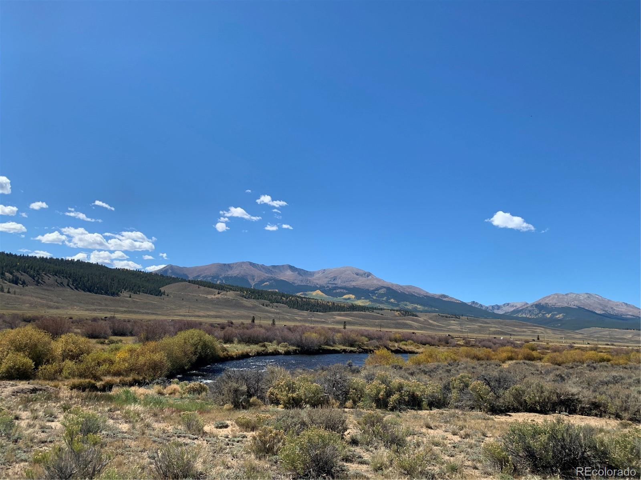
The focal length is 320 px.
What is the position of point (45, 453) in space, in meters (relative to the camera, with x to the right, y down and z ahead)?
(-4.96, 3.85, 5.73)

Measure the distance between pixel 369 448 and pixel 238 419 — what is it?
4.81 meters

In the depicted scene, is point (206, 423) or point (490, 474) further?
point (206, 423)

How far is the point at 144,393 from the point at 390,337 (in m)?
66.0

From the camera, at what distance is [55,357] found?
21.9 metres

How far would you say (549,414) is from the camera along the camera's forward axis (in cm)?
1520

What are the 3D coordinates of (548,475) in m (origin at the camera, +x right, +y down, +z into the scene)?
(5.25, 5.45, 7.32)

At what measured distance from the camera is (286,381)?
54.7 feet

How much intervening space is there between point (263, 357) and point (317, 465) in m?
41.4

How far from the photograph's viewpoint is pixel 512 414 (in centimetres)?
1512

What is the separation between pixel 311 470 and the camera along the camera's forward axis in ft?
23.9

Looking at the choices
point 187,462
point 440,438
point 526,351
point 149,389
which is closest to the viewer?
point 187,462

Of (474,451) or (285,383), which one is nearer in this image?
(474,451)

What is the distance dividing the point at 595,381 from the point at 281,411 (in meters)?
19.4

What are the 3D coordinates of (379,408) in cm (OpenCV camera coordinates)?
(306, 867, 1633)

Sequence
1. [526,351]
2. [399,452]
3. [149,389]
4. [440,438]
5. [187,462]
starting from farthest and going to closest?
[526,351]
[149,389]
[440,438]
[399,452]
[187,462]

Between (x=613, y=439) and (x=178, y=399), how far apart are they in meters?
18.1

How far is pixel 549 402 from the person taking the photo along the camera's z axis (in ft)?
51.6

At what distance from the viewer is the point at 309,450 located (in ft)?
24.8

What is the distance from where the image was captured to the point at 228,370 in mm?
20438

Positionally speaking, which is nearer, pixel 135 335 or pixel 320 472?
pixel 320 472

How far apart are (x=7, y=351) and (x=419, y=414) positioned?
80.4 ft

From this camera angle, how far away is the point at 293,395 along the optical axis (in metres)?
15.5
